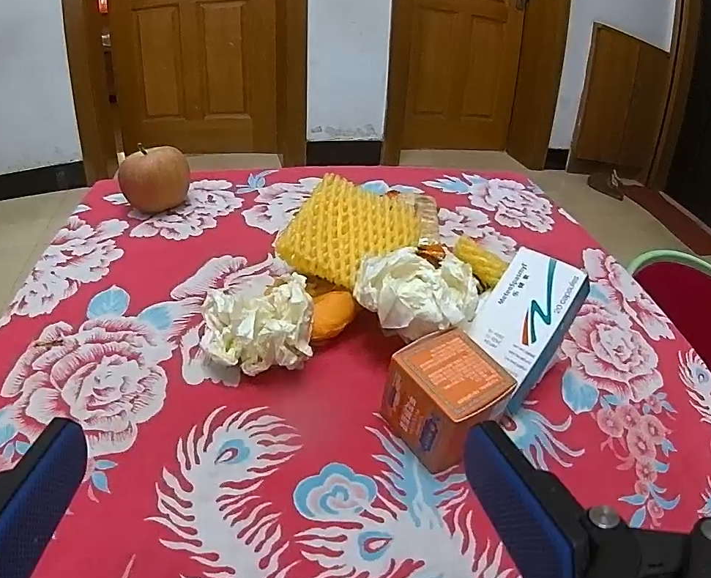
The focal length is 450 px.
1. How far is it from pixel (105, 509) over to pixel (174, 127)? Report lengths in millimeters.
2110
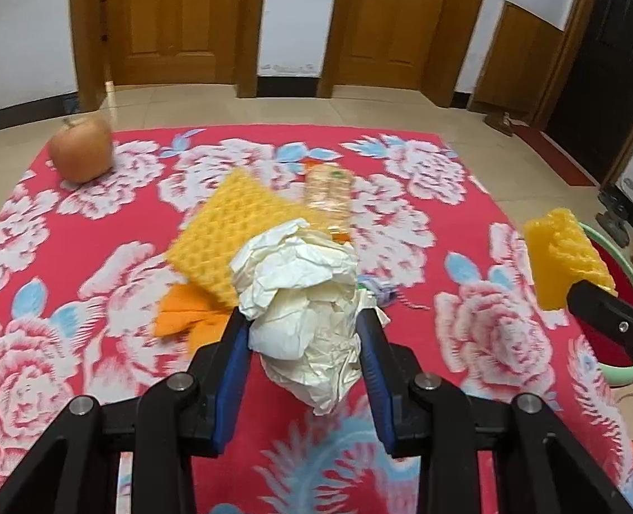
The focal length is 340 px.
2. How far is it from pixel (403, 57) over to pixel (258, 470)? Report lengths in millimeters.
2424
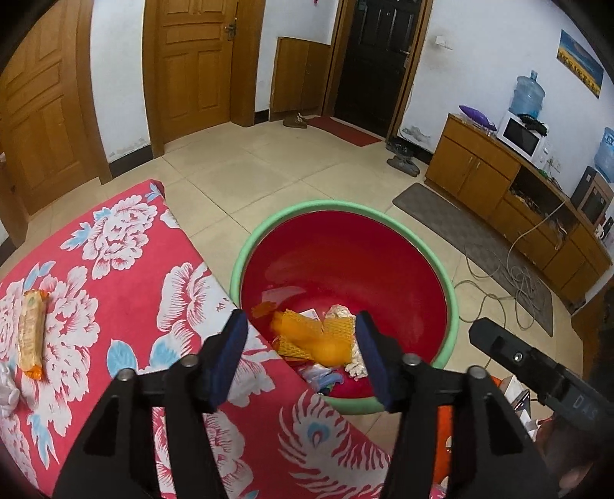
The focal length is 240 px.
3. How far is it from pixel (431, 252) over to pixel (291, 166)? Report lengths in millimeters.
1345
